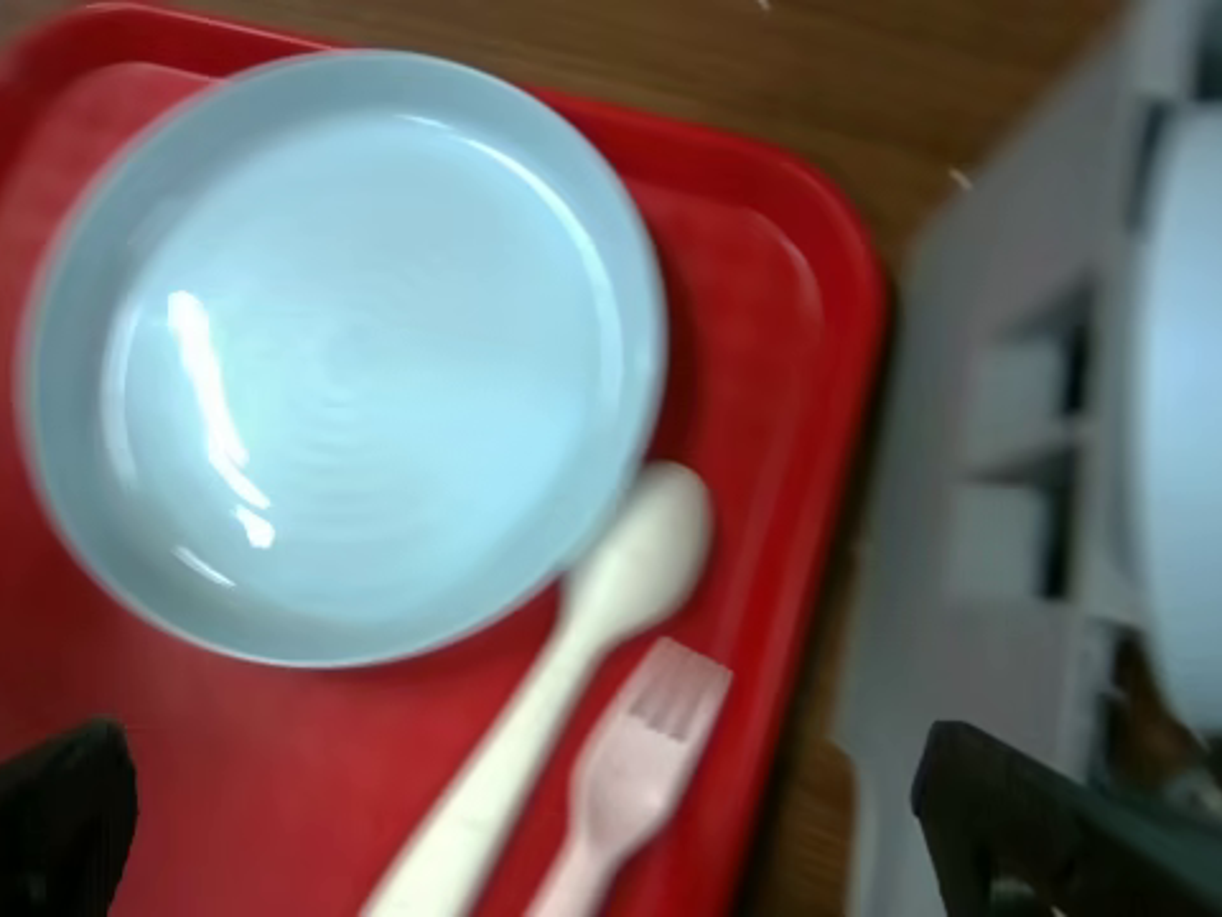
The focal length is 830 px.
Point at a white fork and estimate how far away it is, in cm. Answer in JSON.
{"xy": [645, 747], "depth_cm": 21.2}
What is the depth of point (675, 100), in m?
0.264
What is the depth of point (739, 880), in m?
0.206
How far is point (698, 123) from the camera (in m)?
0.261
